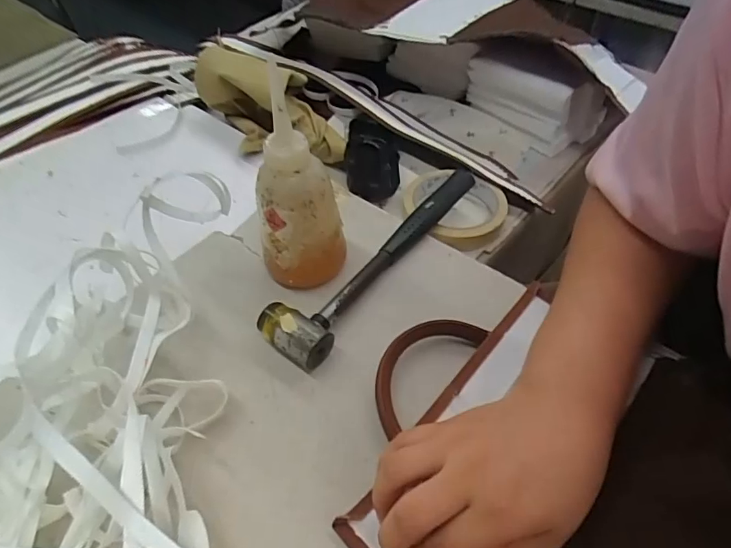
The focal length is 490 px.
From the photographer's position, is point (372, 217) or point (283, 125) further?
point (372, 217)

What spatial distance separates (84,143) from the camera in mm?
520

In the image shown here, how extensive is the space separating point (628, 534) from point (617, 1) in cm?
118.5

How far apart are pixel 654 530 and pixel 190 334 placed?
323mm

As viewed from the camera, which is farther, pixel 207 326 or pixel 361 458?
pixel 207 326

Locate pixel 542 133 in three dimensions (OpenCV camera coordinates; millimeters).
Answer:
(186, -148, 519)

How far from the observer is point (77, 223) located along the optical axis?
450 millimetres

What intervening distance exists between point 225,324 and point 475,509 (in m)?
0.229

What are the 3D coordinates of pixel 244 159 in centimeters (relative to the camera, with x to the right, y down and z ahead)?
(-12.3, -11.7, 50.2)

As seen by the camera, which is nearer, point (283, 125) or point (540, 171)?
point (283, 125)

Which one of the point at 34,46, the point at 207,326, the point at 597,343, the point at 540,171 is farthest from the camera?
the point at 34,46

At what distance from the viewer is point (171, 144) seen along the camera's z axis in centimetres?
50.4

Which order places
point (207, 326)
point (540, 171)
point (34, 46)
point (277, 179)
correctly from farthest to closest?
point (34, 46), point (540, 171), point (207, 326), point (277, 179)

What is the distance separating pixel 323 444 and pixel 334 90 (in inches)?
16.25

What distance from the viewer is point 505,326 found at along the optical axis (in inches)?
13.78

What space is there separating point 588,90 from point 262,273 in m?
0.371

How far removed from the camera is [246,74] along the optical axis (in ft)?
1.642

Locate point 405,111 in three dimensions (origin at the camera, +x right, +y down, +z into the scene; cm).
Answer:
(4.7, -19.0, 57.7)

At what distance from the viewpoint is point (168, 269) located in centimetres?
35.1

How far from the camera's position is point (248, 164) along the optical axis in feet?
1.626

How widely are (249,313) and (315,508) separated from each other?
0.159 metres

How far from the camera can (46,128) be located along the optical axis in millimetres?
529

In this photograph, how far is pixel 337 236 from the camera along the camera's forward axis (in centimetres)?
38.2
